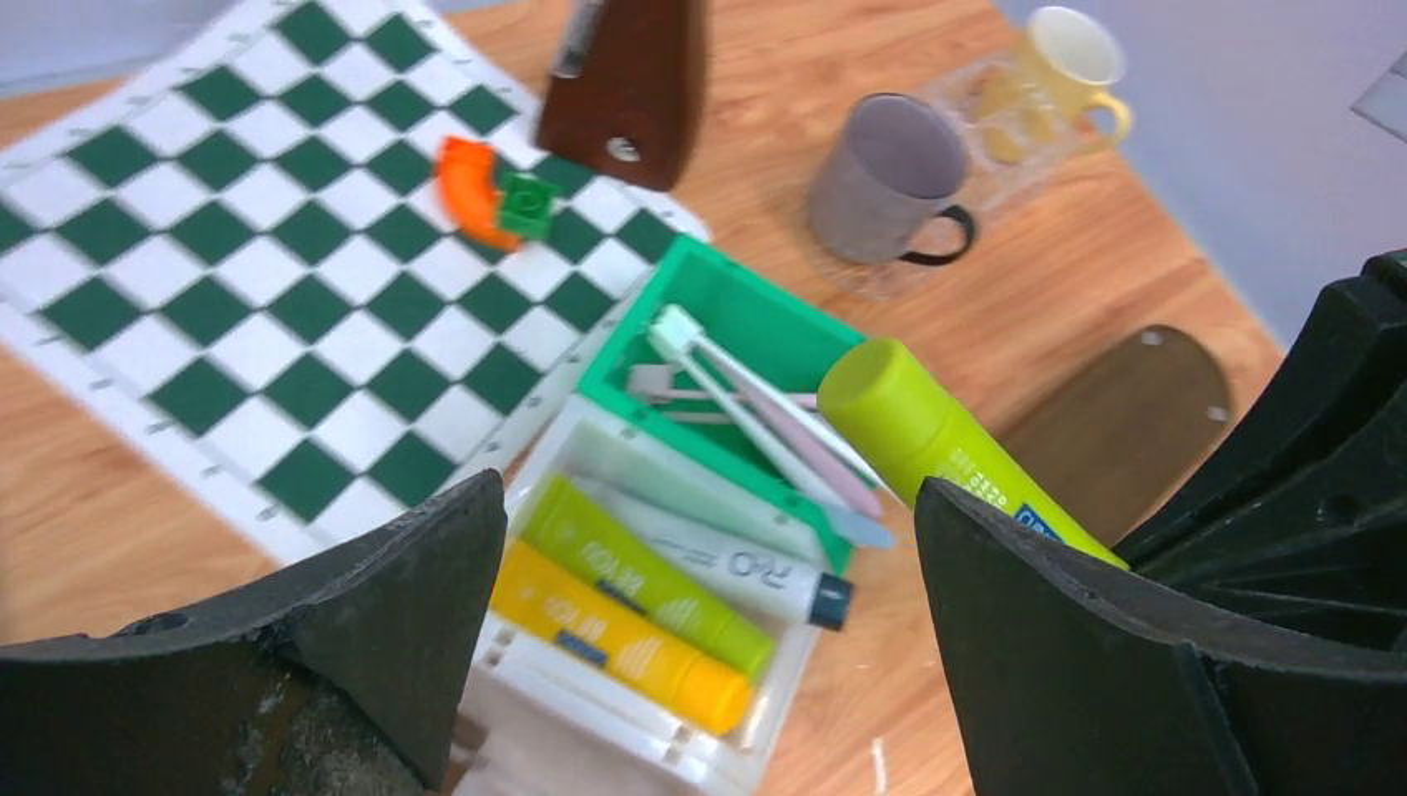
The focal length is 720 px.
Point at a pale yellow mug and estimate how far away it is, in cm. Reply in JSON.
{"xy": [1067, 57], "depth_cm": 57.0}
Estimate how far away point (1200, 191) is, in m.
0.713
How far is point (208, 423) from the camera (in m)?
0.379
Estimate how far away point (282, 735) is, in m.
0.071
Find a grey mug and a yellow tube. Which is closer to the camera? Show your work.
Grey mug: at (891, 174), depth ≈ 47.9 cm
Yellow tube: at (545, 601), depth ≈ 36.0 cm
Comparison: 36.0 < 47.9
Closer to the camera: yellow tube
